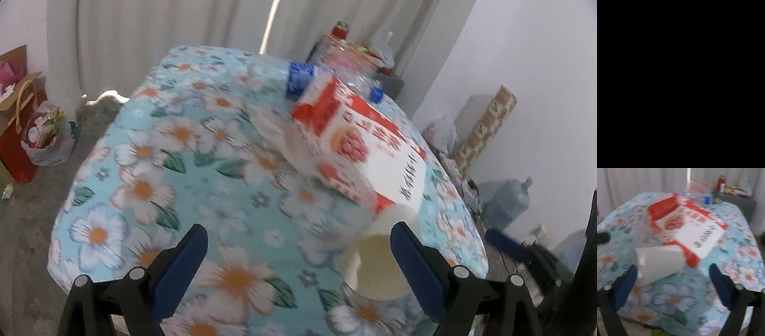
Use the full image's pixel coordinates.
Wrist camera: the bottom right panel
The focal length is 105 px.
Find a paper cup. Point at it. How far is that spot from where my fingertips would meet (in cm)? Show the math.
Where the fingertips would meet: at (673, 267), depth ≈ 12.9 cm
Paper cup: at (658, 264), depth ≈ 16.4 cm
Ahead = object depth − fingertip depth = 16.4 − 12.9 = 3.5 cm
Right of the fingertips ≈ -2.4 cm
Down from the fingertips ≈ 0.4 cm
Straight-line distance = √(ahead² + right² + down²) = √(3.5² + (-2.4)² + 0.4²) = 4.3 cm
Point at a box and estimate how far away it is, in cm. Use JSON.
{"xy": [687, 228], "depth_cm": 27.7}
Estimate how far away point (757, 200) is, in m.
1.02
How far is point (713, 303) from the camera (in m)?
0.16
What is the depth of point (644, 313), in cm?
14.1
